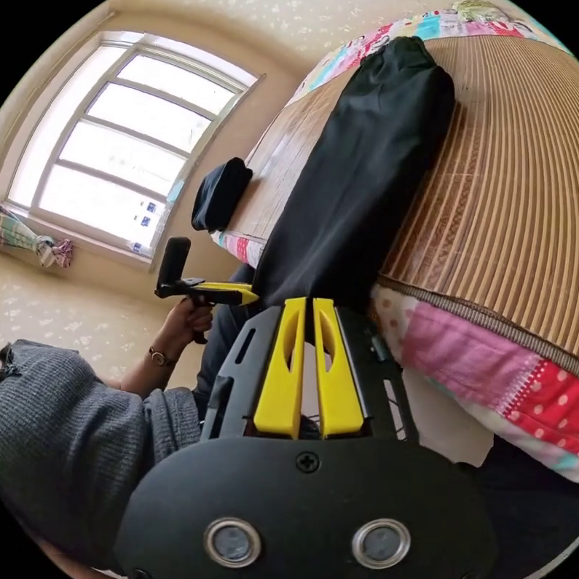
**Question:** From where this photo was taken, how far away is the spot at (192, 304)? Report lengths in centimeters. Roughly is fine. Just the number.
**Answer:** 34

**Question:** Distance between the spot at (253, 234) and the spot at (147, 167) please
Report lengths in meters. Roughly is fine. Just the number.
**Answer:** 1.60

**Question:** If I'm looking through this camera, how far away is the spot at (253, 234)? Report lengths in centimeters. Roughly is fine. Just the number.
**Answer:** 55

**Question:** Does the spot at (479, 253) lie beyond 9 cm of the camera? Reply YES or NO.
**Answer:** YES

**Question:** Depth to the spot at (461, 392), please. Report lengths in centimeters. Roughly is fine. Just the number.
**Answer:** 12

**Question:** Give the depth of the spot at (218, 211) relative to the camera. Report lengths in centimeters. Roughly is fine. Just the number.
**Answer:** 82

